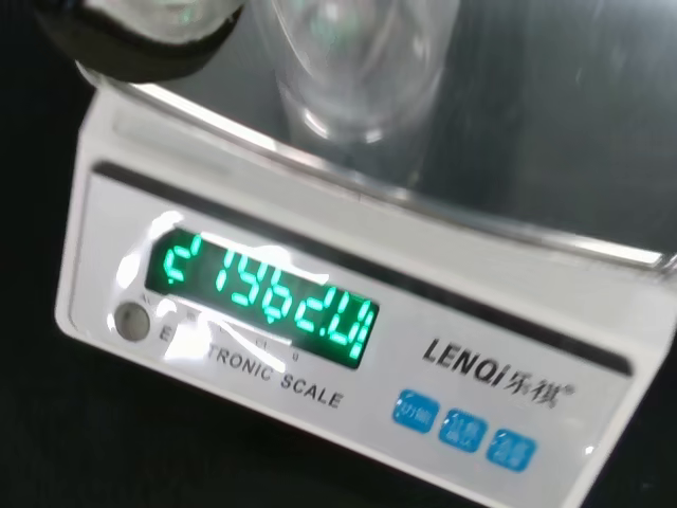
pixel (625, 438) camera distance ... 23.5 cm
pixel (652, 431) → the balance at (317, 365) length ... 12.6 cm
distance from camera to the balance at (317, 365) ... 20.8 cm
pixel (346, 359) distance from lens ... 20.5 cm
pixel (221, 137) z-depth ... 19.1 cm
